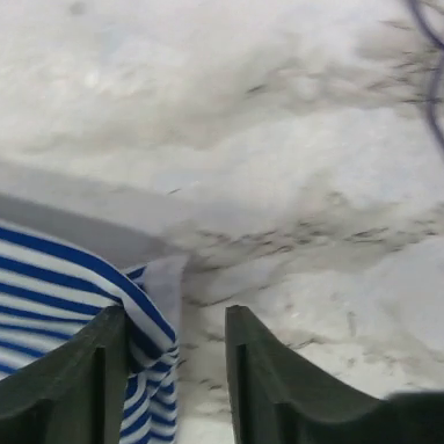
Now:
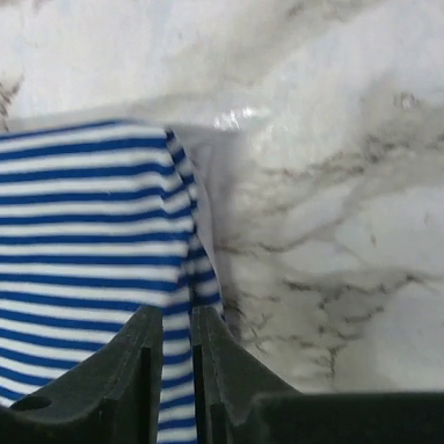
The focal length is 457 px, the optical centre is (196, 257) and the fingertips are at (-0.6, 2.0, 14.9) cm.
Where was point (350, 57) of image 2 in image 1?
[298, 149]
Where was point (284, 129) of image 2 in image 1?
[226, 199]
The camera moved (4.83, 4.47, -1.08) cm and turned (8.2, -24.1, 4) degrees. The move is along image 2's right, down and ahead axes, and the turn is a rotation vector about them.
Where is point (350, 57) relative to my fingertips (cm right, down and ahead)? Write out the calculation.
Match in image 1: (298, 149)
Lens distortion: small
Without the rotation = (298, 149) rotated by (-8.2, 24.1, -4) degrees = (522, 186)
Parallax in x = 522 - 350 = 172 px
Pixels from centre = 522 - 196 = 326 px
Depth = (focal length * move right - pixels from centre * move ahead) / parallax = (457 * 4.83 - 326 * (-1.08)) / 172 = (2207.31 - (-352.08)) / 172 = 2559.39 / 172 = 14.9 cm
Right of the camera = (x - centre x) * depth / focal length = (350 - 196) * 14.9 / 457 = 5.0 cm
Down from the camera = (y - centre y) * depth / focal length = (57 - 257) * 14.9 / 457 = -6.5 cm
From the fingertips = (right, down, depth) - fingertips = (5.0, -6.5, 14.9) - (-0.6, 2.0, 14.9) = (5.6, -8.5, 0.0) cm
Between the fingers? no
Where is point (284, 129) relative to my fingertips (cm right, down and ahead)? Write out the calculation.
Match in image 1: (226, 199)
Lens distortion: small
Without the rotation = (226, 199) rotated by (-8.2, 24.1, -4) degrees = (434, 253)
Parallax in x = 434 - 284 = 150 px
Pixels from centre = 434 - 196 = 238 px
Depth = (focal length * move right - pixels from centre * move ahead) / parallax = (457 * 4.83 - 238 * (-1.08)) / 150 = (2207.31 - (-257.04)) / 150 = 2464.35 / 150 = 16.4 cm
Right of the camera = (x - centre x) * depth / focal length = (284 - 196) * 16.4 / 457 = 3.2 cm
Down from the camera = (y - centre y) * depth / focal length = (129 - 257) * 16.4 / 457 = -4.6 cm
From the fingertips = (right, down, depth) - fingertips = (3.2, -4.6, 16.4) - (-0.6, 2.0, 14.9) = (3.8, -6.6, 1.5) cm
Between the fingers? no
